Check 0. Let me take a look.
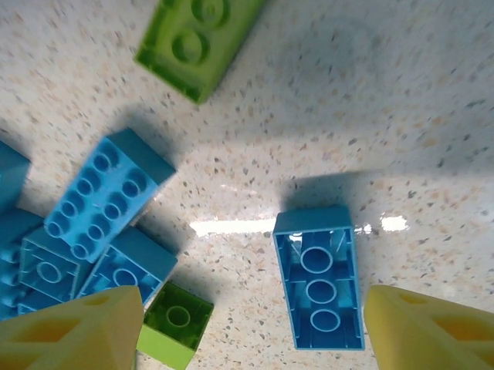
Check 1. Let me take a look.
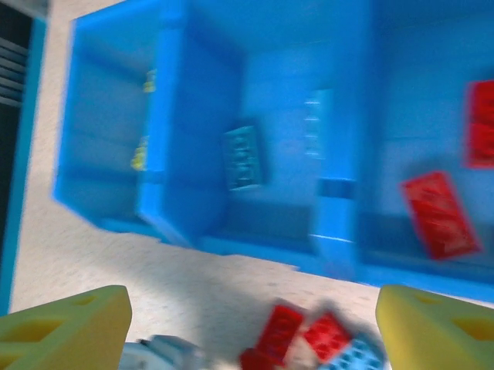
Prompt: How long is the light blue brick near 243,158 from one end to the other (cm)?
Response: About 6.4 cm, I think.

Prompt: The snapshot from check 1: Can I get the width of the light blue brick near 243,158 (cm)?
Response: Close to 3.5 cm.

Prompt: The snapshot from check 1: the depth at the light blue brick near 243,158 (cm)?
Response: About 31.7 cm from the camera.

